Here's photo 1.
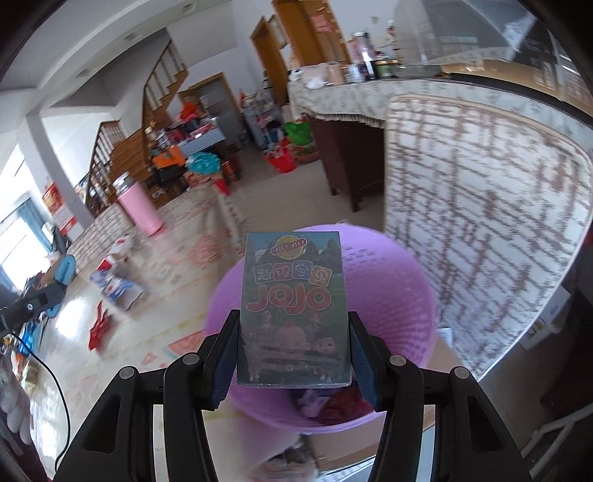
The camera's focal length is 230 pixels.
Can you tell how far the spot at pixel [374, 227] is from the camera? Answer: The camera is 1.40 meters from the spot at pixel [374, 227].
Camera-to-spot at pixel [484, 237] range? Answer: Approximately 0.26 meters.
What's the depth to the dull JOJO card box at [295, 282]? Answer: Looks like 0.12 meters.
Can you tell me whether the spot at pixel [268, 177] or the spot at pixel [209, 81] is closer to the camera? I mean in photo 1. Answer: It looks like the spot at pixel [268, 177] is nearer.
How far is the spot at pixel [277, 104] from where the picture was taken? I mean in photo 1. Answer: Roughly 3.26 meters.
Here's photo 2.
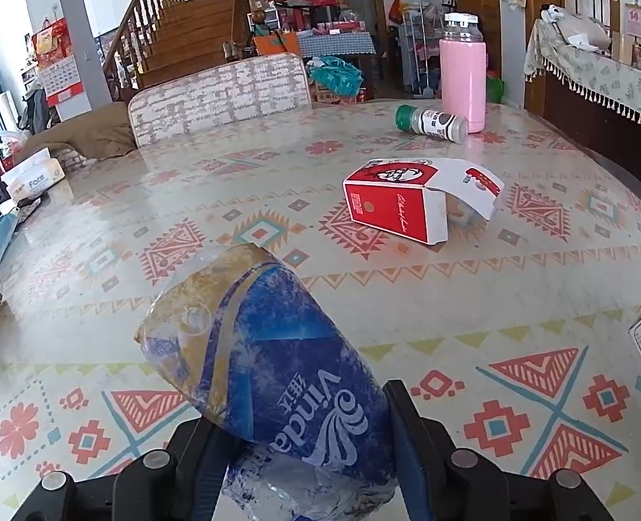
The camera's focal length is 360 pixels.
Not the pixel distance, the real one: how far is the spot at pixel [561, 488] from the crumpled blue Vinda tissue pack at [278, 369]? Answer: Approximately 0.08 meters.
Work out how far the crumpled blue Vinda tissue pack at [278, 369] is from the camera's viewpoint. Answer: It's 0.09 meters away.
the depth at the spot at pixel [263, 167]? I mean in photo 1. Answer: Around 3.05 meters.
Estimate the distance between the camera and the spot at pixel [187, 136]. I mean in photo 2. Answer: Approximately 0.70 meters.
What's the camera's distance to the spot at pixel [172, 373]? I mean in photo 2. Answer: Estimated at 0.08 meters.
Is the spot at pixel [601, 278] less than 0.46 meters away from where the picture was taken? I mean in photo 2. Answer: Yes
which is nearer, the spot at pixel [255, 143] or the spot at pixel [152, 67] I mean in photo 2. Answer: Should be the spot at pixel [255, 143].
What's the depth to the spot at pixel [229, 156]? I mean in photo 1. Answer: Roughly 2.92 meters from the viewpoint.
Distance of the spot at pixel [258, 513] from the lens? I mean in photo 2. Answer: Roughly 0.09 meters.
